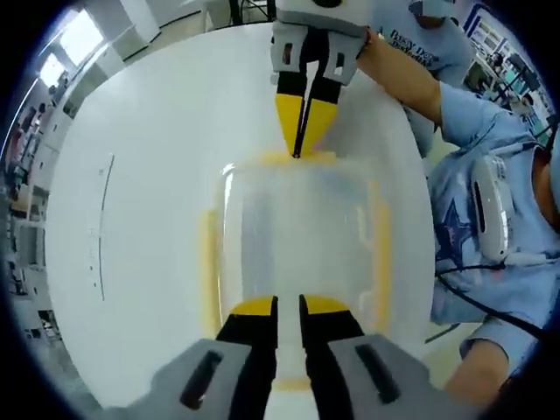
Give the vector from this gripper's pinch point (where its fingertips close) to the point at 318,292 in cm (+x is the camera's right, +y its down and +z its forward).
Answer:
(4.3, 4.7, 7.3)

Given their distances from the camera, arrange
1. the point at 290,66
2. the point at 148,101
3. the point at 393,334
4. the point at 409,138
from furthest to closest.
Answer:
the point at 148,101 > the point at 409,138 > the point at 393,334 > the point at 290,66

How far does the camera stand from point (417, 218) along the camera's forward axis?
8.35 inches

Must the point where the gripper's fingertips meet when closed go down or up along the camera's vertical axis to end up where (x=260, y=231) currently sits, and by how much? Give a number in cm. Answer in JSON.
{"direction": "up", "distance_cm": 2.4}

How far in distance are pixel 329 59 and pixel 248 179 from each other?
165 mm

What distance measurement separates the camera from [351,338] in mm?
61

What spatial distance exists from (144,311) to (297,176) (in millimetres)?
306

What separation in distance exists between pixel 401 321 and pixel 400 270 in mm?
78

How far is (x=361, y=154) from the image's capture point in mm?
231

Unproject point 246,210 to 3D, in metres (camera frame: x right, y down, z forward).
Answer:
(-0.046, 0.002, 0.218)

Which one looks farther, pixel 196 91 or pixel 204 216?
pixel 196 91

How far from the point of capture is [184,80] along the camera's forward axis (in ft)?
0.904

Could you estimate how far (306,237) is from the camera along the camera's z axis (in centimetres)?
21.0

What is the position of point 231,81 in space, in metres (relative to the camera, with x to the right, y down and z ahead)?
(-0.096, -0.229, 0.265)

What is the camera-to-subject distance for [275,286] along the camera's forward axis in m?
0.199

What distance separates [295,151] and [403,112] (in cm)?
26.0

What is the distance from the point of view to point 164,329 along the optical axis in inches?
7.27

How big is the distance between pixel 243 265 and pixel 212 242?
48 millimetres

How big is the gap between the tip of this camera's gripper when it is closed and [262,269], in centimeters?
8.5

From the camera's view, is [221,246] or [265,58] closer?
[221,246]

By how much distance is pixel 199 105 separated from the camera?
0.256 metres

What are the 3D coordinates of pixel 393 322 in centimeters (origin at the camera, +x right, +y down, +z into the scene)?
(14.8, 15.5, 18.4)

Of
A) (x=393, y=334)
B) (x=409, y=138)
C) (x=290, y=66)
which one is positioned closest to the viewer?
(x=290, y=66)

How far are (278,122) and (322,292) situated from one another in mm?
232

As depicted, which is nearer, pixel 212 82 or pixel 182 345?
pixel 182 345

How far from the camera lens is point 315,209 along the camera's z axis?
217 millimetres

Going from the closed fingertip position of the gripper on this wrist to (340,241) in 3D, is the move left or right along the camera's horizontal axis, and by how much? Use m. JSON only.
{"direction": "right", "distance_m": 0.069}
